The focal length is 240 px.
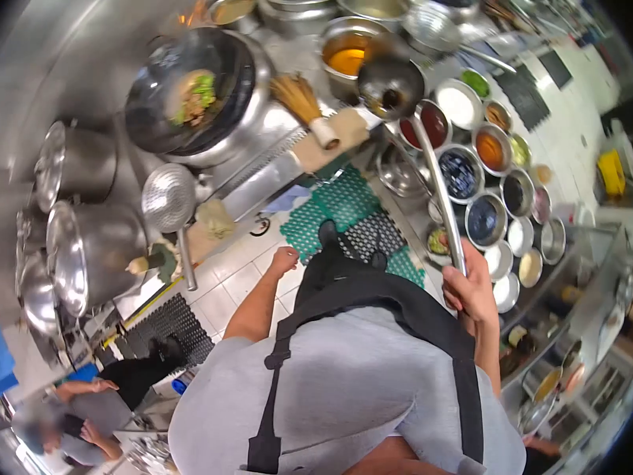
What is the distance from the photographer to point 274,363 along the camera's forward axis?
223 mm

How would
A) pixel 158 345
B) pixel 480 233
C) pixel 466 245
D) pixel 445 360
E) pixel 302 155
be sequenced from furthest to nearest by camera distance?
pixel 158 345
pixel 302 155
pixel 480 233
pixel 466 245
pixel 445 360

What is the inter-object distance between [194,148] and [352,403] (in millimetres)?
714

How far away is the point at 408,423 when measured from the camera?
157 millimetres

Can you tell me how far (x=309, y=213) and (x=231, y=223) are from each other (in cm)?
75.5

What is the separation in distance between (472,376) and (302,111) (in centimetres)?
67.1

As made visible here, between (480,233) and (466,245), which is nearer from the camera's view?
(466,245)

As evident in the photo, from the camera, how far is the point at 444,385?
0.654 ft

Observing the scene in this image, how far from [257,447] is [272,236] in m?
1.218

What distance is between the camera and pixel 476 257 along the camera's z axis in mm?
316

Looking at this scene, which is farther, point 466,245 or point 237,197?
point 237,197

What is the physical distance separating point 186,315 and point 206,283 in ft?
1.135

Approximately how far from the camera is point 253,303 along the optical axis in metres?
0.505

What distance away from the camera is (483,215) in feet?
1.861

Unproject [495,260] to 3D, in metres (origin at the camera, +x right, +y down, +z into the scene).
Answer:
(0.550, 0.070, 0.592)

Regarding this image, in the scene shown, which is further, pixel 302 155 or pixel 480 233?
pixel 302 155

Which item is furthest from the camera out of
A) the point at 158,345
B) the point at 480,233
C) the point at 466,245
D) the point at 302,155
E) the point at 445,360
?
the point at 158,345

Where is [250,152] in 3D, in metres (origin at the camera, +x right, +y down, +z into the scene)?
(-0.228, -0.297, 0.784)

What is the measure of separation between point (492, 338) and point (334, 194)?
1.138 m

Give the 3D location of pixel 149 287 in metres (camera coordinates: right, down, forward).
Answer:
(-0.613, 0.188, 0.731)

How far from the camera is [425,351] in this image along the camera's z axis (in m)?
0.244

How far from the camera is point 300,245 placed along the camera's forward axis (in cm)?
139.2

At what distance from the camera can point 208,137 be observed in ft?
2.000
